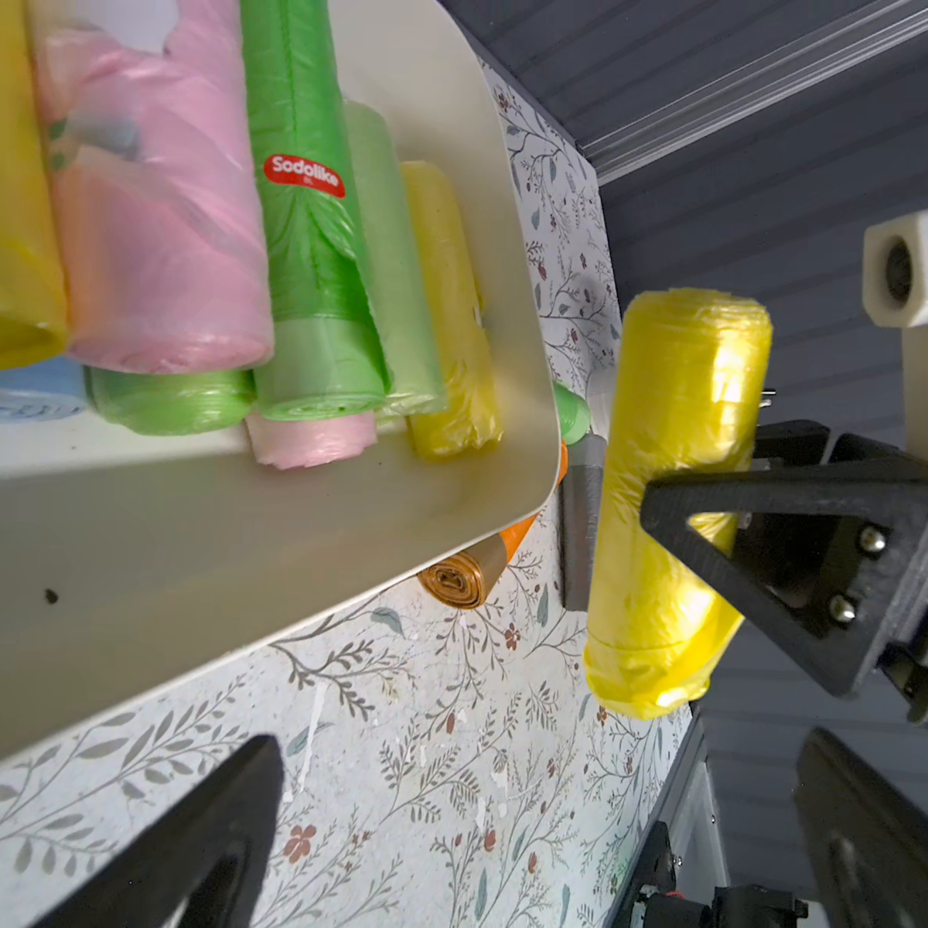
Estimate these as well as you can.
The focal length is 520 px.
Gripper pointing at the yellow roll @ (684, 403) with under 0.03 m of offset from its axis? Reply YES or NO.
NO

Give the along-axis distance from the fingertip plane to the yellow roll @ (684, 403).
Approximately 7.9 cm

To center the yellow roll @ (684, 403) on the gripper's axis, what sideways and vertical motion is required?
Right: 4.3 cm and up: 3.5 cm

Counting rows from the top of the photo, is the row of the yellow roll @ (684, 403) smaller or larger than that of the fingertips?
Smaller

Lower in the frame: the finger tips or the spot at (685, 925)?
The spot at (685, 925)

